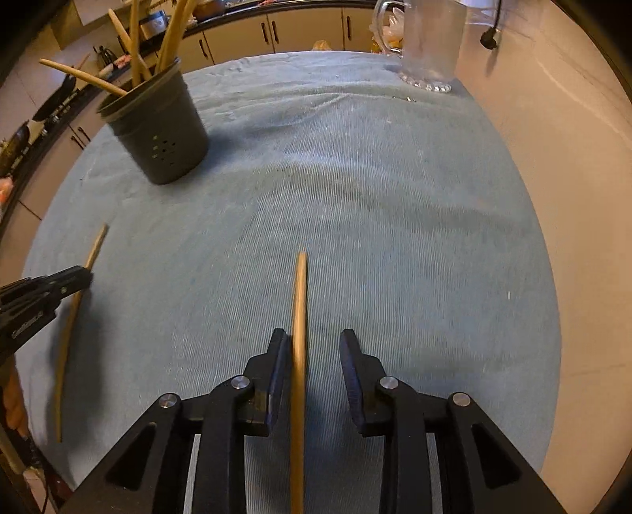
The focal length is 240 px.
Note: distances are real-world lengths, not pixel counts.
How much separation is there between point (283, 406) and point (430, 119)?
0.286 meters

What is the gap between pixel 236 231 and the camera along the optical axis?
0.159m

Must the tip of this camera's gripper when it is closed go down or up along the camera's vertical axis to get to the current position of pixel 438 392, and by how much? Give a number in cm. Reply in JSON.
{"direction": "down", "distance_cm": 3.0}

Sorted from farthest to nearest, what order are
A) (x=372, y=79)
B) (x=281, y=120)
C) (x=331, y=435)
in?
(x=372, y=79) → (x=281, y=120) → (x=331, y=435)

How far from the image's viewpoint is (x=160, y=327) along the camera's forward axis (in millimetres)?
137

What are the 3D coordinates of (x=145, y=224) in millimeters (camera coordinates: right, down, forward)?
(-144, -42, 172)

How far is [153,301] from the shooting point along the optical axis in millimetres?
145

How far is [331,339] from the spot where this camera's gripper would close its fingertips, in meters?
0.010

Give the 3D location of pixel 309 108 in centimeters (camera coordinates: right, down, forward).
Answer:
(-0.2, -17.1, 21.1)

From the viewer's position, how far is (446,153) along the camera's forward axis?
0.176m

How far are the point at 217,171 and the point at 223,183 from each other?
0.060 feet

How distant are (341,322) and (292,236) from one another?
62mm

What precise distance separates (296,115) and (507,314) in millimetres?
251

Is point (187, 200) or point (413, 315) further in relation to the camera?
point (187, 200)

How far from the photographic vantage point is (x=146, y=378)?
12.5cm

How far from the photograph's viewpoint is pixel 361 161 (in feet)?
0.574

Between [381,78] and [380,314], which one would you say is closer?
[380,314]

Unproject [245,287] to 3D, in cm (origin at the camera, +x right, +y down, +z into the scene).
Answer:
(-4.0, 0.9, 14.4)

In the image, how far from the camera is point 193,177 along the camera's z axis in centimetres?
18.6

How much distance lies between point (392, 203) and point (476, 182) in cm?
9.1

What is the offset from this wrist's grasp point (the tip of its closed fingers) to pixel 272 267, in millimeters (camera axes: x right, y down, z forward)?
(-25, -40, 18)

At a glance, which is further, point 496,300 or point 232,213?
point 232,213

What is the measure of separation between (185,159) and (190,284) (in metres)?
0.117

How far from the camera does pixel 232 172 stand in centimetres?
18.2

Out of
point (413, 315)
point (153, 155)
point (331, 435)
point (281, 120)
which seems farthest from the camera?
point (281, 120)

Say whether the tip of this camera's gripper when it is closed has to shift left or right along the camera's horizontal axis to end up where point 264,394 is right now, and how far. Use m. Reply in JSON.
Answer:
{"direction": "left", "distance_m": 0.018}

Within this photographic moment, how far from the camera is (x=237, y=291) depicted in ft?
0.468
